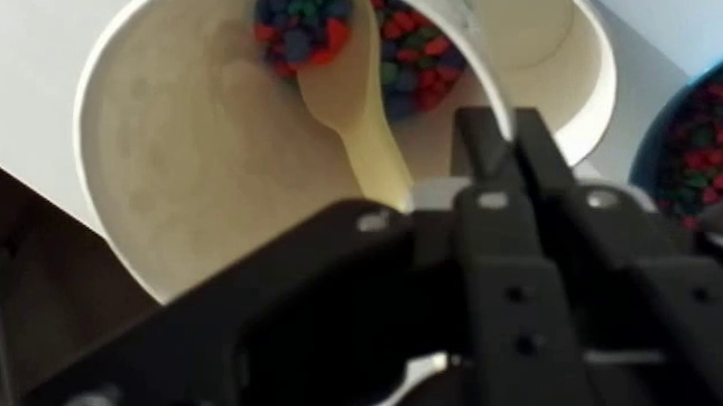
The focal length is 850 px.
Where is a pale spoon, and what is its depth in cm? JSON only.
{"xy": [351, 104], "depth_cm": 22.8}
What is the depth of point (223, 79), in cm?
22.4
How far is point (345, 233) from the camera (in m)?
0.116
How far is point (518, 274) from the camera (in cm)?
10.1
